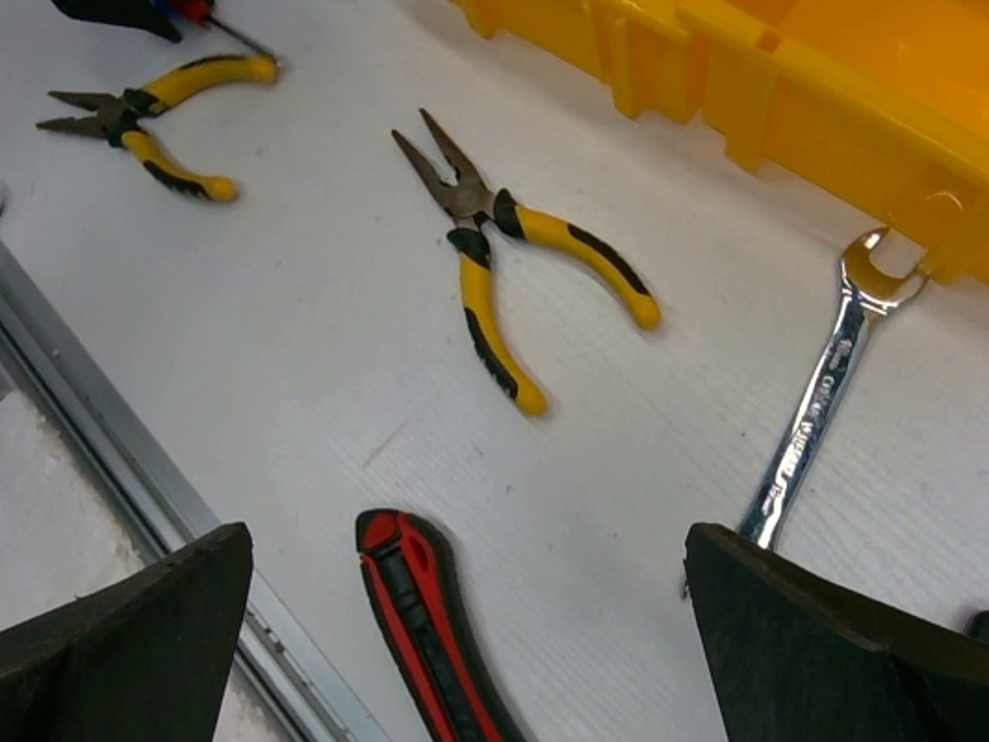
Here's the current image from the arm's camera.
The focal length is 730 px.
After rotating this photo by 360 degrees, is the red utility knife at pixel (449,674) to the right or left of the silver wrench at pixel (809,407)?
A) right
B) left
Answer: B)
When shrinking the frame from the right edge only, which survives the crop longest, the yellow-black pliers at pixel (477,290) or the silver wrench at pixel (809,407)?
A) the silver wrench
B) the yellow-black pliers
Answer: B)
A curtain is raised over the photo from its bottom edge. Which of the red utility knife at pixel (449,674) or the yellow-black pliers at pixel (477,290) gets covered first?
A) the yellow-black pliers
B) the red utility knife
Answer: B)
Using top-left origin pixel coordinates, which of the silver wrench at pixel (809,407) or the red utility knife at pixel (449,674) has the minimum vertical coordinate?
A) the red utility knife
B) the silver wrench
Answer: B)
